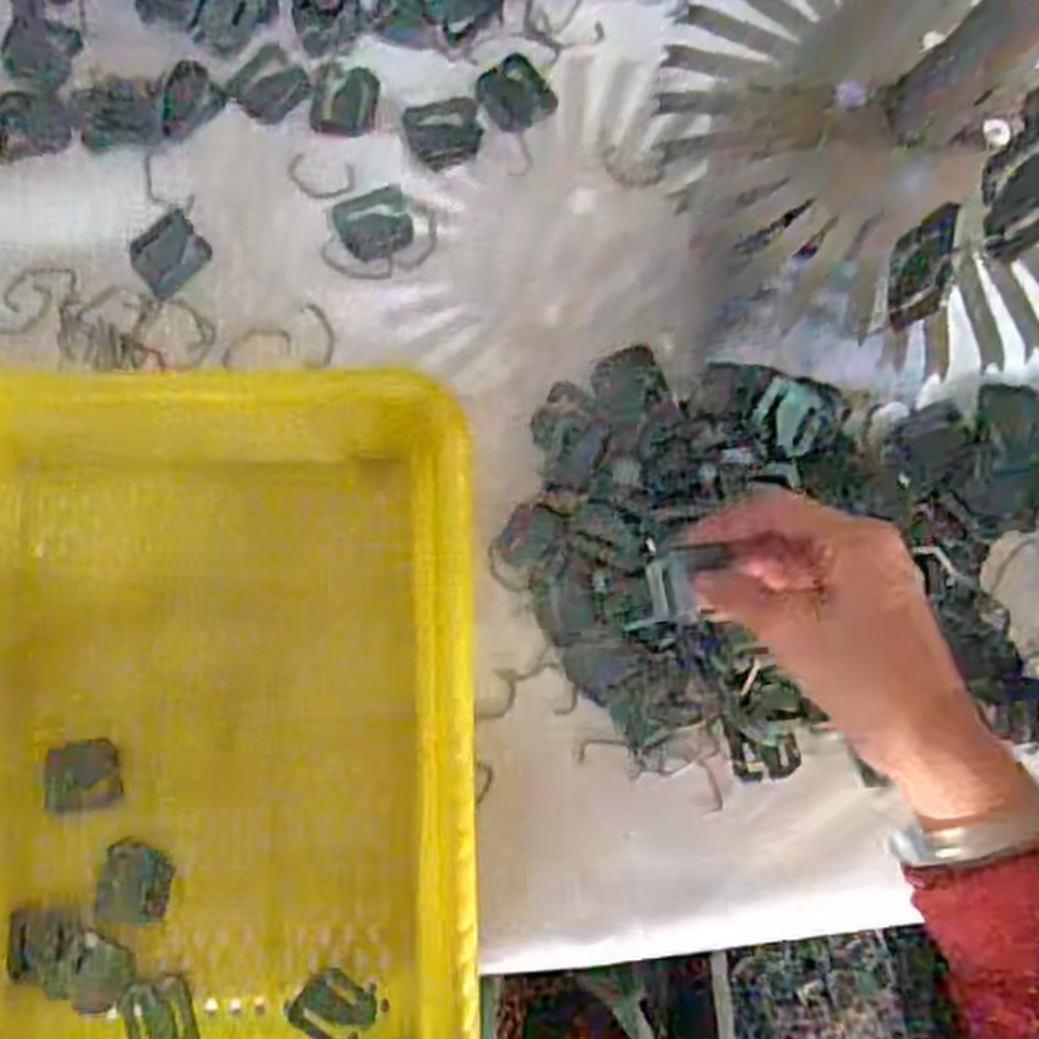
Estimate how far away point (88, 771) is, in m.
0.50
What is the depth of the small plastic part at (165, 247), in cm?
53.1
